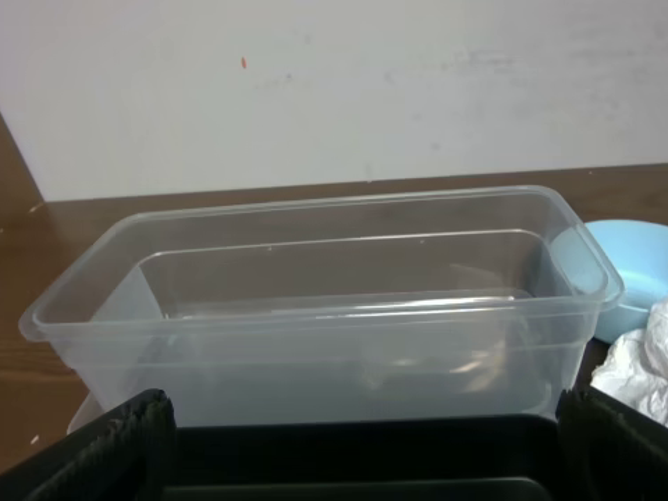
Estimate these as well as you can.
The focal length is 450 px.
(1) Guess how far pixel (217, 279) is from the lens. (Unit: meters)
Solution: I'd say 0.381 meters.
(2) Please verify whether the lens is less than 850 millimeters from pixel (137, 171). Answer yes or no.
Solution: yes
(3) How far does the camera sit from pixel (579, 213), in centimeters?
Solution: 47.4 centimeters or so.
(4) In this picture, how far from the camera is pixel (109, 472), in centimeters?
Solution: Roughly 7.4 centimeters from the viewpoint.
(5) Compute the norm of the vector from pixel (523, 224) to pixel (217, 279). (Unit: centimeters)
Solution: approx 24.5 centimeters
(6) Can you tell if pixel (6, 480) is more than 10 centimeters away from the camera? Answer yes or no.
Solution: no
